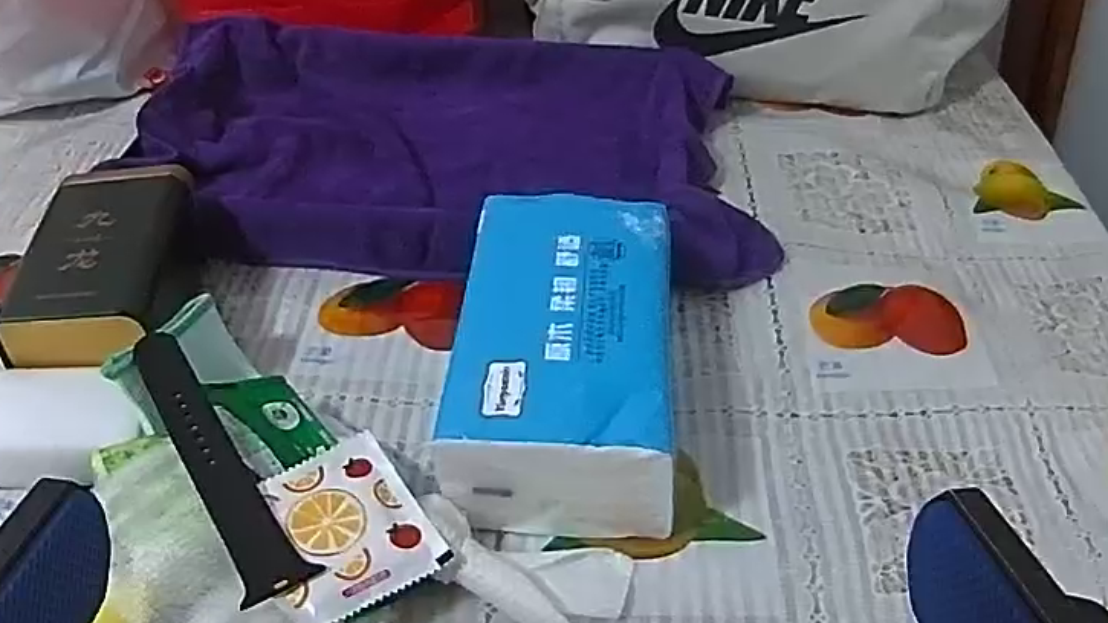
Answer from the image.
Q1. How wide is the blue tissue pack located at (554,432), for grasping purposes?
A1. 8.5 centimetres.

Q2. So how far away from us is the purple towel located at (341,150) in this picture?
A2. 58.4 centimetres.

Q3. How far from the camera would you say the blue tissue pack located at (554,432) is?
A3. 33.1 centimetres.

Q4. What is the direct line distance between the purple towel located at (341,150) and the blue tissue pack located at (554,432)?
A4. 30.6 centimetres.

